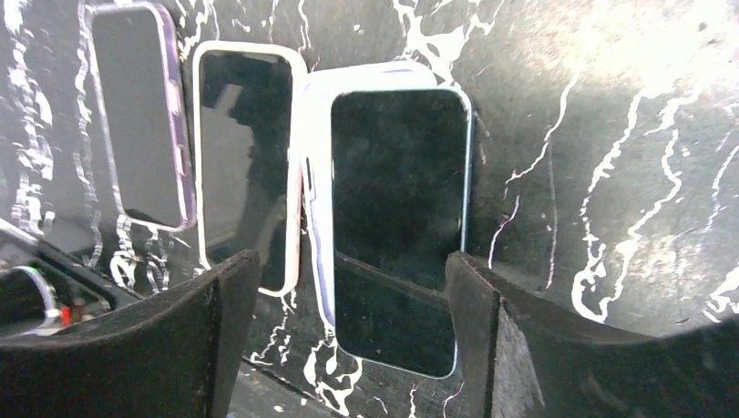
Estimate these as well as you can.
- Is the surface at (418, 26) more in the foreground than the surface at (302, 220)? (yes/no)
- Yes.
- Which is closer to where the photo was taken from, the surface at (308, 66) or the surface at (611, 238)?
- The surface at (611, 238).
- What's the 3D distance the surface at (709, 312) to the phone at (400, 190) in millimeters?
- Approx. 144 millimeters.
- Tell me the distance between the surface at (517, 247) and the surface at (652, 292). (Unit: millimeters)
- Approx. 60 millimeters.
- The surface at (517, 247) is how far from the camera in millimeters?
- Approx. 194 millimeters.
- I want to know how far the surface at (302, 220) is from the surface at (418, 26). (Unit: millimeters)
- Approx. 128 millimeters.
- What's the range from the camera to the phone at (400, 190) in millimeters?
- Approx. 196 millimeters.
